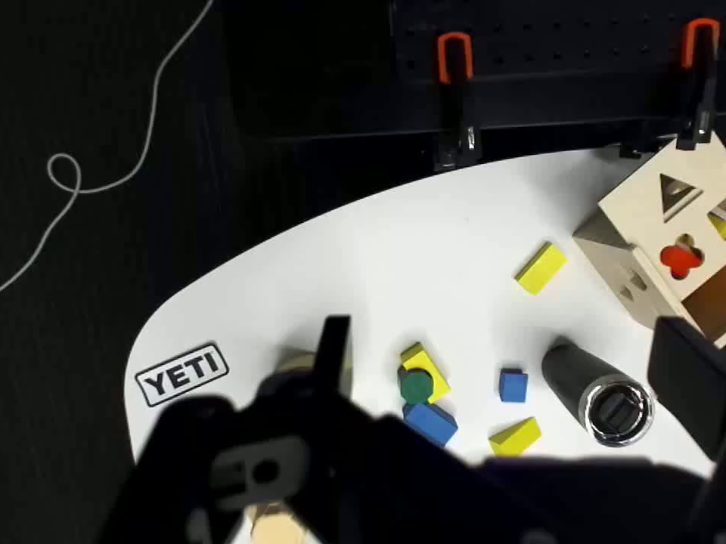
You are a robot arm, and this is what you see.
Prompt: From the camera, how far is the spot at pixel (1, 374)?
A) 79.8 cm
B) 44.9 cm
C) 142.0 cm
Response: C)

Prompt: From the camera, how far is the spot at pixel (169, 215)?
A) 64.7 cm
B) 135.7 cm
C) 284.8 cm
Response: B)

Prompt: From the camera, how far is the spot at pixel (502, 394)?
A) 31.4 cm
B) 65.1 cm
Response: B)

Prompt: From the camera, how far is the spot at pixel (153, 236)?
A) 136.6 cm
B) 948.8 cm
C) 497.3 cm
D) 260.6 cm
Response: A)

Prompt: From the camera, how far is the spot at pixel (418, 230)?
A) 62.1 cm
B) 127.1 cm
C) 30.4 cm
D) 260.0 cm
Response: A)

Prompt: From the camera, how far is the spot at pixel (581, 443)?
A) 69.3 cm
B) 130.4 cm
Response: A)

